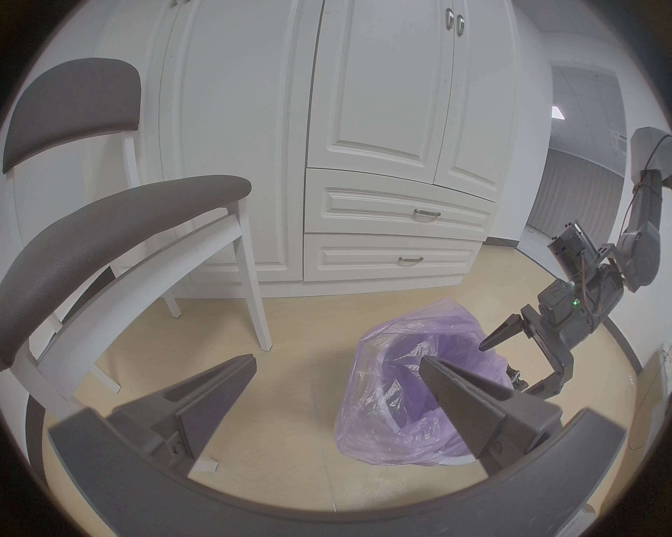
How much larger is the depth of the spot at pixel (404, 291) than that of the spot at pixel (481, 344)? (Unit: centimetres) -> 55.2 cm
What's the distance to the spot at pixel (233, 372) from the camera position? (Unit: centimetres) -> 7.1 cm
depth from camera for the spot at pixel (327, 255)
(Unit: centimetres) -> 58.8 cm
Any idea how far the spot at pixel (327, 255) is from the spot at pixel (481, 344)? (Unit: centimetres) -> 47.5 cm
Checking: how far is the spot at pixel (484, 263) from my camera right now? (Unit: centimetres) -> 111.0 cm
